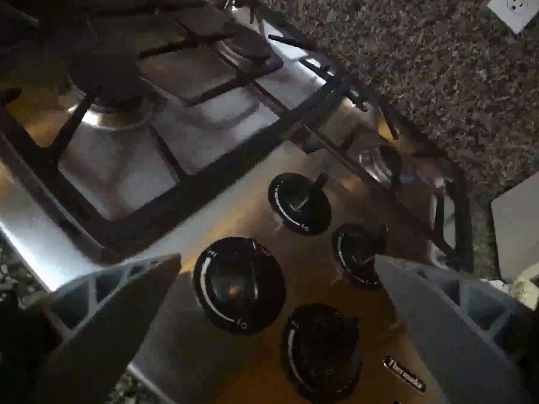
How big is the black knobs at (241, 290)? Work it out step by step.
Actual span ≈ 6.8 cm
Edges: (221, 238), (258, 332)
Span in pixels = √((258 - 221)² + (332 - 238)²) = 101 px
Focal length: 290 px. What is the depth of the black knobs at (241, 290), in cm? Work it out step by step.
Depth = focal length · actual span / span in pixels = 290 · 6.8 / 101 = 19.5 cm
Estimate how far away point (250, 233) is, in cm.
23.0
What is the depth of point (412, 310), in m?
0.086
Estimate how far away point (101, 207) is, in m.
0.206
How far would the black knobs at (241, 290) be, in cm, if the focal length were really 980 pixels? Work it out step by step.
Depth = focal length · actual span / span in pixels = 980 · 6.8 / 101 = 66.0 cm
